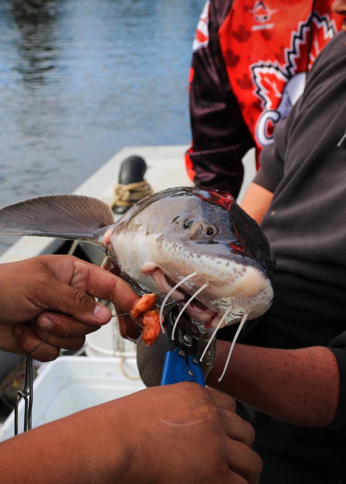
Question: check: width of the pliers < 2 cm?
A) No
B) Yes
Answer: A) No

